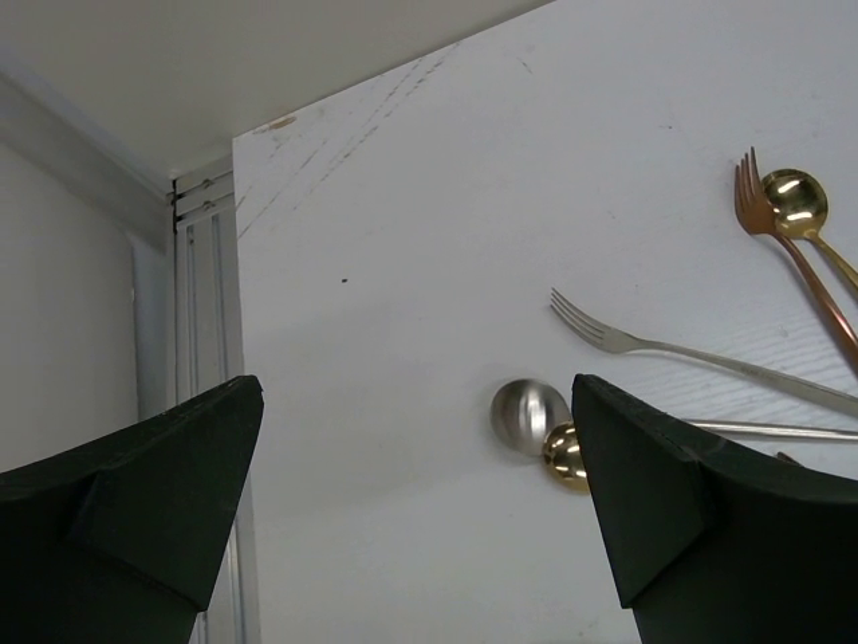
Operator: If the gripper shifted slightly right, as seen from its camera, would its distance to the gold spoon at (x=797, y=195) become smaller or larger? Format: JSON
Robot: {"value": "smaller"}
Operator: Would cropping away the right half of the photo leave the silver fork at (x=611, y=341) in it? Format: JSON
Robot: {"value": "no"}
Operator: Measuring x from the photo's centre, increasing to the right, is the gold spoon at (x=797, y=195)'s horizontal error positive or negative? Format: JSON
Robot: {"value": "positive"}
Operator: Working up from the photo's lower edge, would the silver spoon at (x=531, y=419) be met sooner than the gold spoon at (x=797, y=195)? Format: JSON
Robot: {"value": "yes"}
